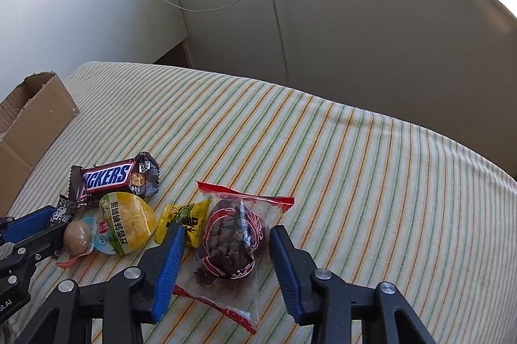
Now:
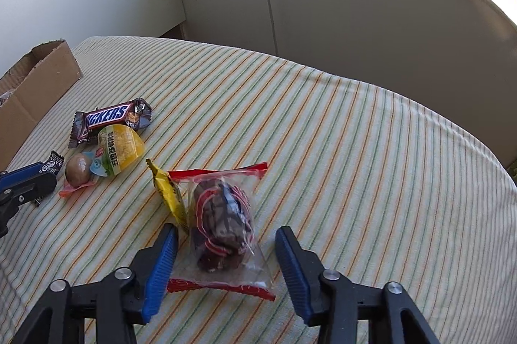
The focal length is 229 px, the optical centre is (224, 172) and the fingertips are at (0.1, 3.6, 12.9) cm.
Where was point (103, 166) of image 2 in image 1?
[110, 243]
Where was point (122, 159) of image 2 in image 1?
[132, 238]
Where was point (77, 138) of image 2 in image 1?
[76, 199]
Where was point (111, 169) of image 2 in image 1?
[119, 247]
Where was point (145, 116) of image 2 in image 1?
[151, 178]
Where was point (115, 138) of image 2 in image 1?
[120, 210]
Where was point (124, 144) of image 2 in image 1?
[132, 219]
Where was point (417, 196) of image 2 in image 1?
[437, 248]
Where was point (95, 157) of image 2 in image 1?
[98, 232]
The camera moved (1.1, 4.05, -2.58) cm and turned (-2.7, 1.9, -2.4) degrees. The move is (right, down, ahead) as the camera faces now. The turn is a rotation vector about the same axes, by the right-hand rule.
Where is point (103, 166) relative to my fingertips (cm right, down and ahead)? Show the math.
In image 1: (110, 243)
Lens distortion: too large to triangulate
Depth by eye ≈ 15.1 cm
Right of the camera ≈ -8.9 cm
Down from the camera ≈ -0.4 cm
Offset = (right, down, depth) - fingertips = (-8.9, -0.4, 15.1) - (0.1, 3.6, 12.9) = (-9.0, -4.0, 2.2) cm
Is that point where the fingertips would close? no
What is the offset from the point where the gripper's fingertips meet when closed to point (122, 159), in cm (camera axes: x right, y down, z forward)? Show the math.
In image 1: (132, 238)
Lens distortion: too large to triangulate
Depth by eye ≈ 15.2 cm
Right of the camera ≈ -7.3 cm
Down from the camera ≈ -0.9 cm
Offset = (right, down, depth) - fingertips = (-7.3, -0.9, 15.2) - (0.1, 3.6, 12.9) = (-7.4, -4.5, 2.3) cm
Is that point where the fingertips would close? no
